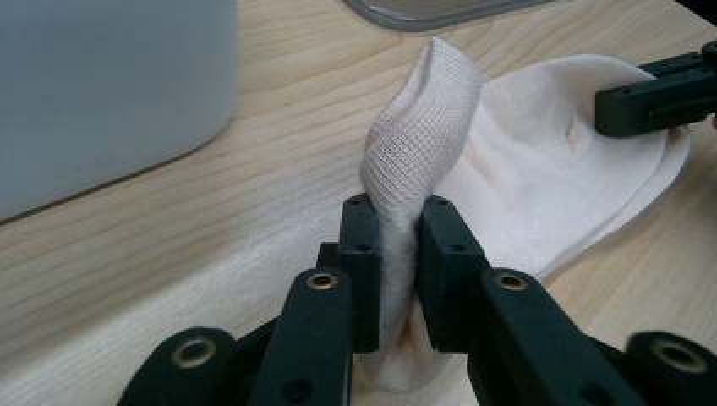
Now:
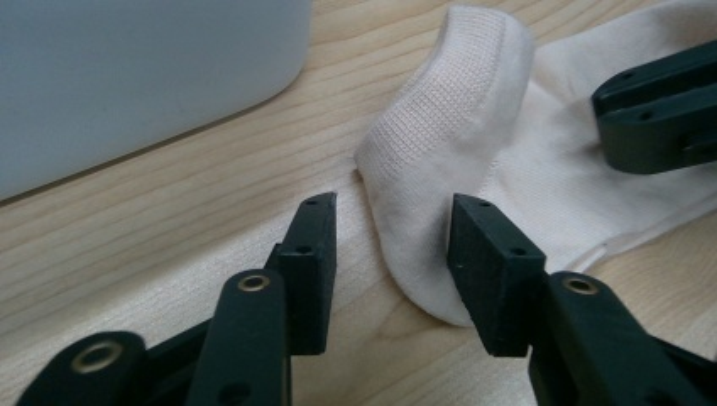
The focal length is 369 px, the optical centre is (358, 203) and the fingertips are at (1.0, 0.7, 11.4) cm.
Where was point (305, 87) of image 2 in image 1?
[232, 136]
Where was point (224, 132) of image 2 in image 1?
[146, 183]
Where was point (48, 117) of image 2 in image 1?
out of view
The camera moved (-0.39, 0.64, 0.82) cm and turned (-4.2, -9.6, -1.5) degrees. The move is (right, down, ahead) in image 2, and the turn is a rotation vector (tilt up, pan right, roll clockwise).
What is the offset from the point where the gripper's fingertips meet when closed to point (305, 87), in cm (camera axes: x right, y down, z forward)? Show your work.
Same point in image 1: (232, 136)
Lens distortion: small
Corrected for the turn = (232, 136) rotated by (4.2, 9.6, 1.5) degrees = (299, 109)
Shift in y = 109 - 87 = 22 px
Pixels from centre = 109 - 203 = -94 px
Depth = (focal length · move down - pixels from centre · move ahead) / shift = (369 · 0.64 - (-94) · 0.82) / 22 = (236.16 - (-77.08)) / 22 = 313.24 / 22 = 14.2 cm
Right of the camera = (x - centre x) · depth / focal length = (305 - 358) · 14.2 / 369 = -2.0 cm
Down from the camera = (y - centre y) · depth / focal length = (87 - 203) · 14.2 / 369 = -4.5 cm
Offset = (right, down, depth) - fingertips = (-2.0, -4.5, 14.2) - (1.0, 0.7, 11.4) = (-3.0, -5.2, 2.8) cm
Between the fingers? no
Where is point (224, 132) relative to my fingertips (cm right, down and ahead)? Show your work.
Same point in image 1: (146, 183)
Lens distortion: small
Corrected for the turn = (146, 183) rotated by (4.2, 9.6, 1.5) degrees = (221, 154)
Shift in y = 154 - 132 = 22 px
Pixels from centre = 154 - 203 = -49 px
Depth = (focal length · move down - pixels from centre · move ahead) / shift = (369 · 0.64 - (-49) · 0.82) / 22 = (236.16 - (-40.18)) / 22 = 276.34 / 22 = 12.6 cm
Right of the camera = (x - centre x) · depth / focal length = (224 - 358) · 12.6 / 369 = -4.6 cm
Down from the camera = (y - centre y) · depth / focal length = (132 - 203) · 12.6 / 369 = -2.4 cm
Offset = (right, down, depth) - fingertips = (-4.6, -2.4, 12.6) - (1.0, 0.7, 11.4) = (-5.6, -3.1, 1.2) cm
Between the fingers? no
